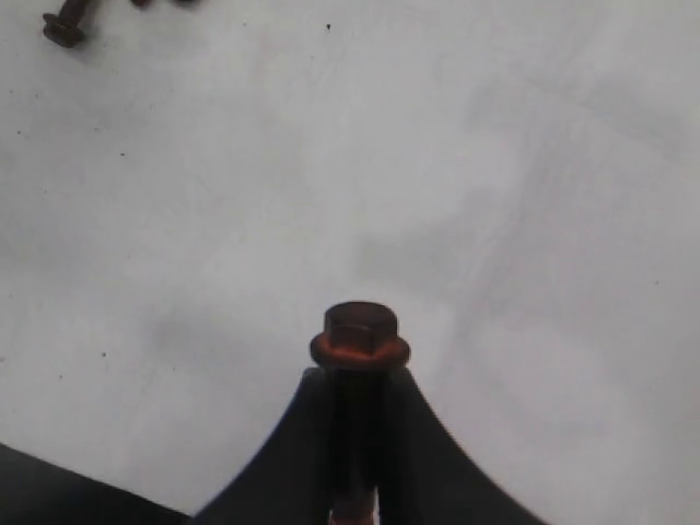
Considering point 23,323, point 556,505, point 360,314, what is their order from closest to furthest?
1. point 360,314
2. point 23,323
3. point 556,505

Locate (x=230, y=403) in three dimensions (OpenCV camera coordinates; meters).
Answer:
(-0.068, 0.088, 0.291)

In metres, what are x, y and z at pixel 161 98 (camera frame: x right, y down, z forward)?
(-0.104, -0.075, 0.288)

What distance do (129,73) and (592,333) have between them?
297mm

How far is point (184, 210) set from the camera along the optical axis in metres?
0.289

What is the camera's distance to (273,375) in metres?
0.295

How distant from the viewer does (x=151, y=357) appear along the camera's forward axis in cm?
28.6

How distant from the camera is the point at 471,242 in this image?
1.017ft

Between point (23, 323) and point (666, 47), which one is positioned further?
point (666, 47)

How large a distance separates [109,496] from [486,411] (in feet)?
0.680

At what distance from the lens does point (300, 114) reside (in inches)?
11.72

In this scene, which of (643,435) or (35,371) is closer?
(35,371)

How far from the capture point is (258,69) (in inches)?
11.61

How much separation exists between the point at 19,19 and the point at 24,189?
88mm

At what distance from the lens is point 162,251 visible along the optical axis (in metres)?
0.287

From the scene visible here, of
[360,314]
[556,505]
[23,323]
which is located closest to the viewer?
[360,314]

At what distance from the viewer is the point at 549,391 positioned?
0.315 meters

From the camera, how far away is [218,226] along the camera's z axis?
0.956 feet

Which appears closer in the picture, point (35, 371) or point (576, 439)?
point (35, 371)

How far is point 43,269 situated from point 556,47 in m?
0.309

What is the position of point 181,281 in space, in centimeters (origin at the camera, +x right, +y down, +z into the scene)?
(-9.4, 2.2, 28.9)

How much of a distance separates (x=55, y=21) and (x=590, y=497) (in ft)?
1.273

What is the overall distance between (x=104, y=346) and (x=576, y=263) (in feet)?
0.876
